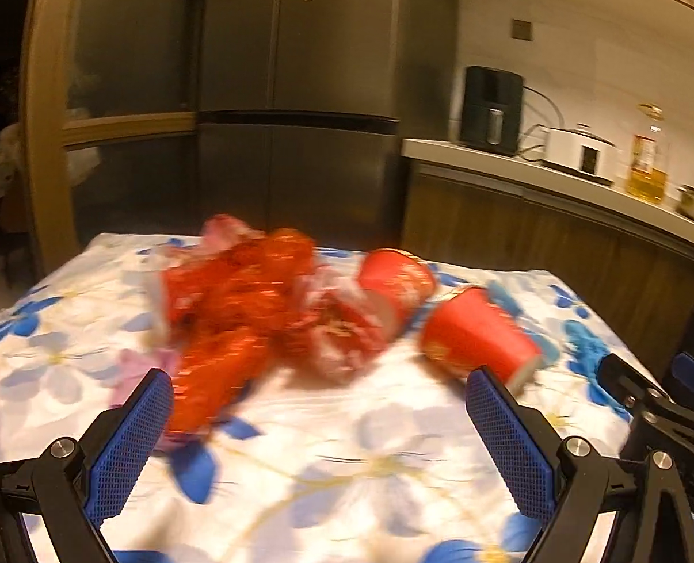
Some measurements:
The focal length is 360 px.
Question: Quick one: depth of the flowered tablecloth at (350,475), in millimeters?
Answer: Approximately 182 millimeters.

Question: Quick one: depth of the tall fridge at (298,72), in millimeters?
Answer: Approximately 834 millimeters.

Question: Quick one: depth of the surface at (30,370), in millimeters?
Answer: Approximately 186 millimeters.

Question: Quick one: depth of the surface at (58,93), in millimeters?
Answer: Approximately 633 millimeters.

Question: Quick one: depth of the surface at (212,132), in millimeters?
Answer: Approximately 1059 millimeters.

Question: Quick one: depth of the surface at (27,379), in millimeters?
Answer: Approximately 178 millimeters.

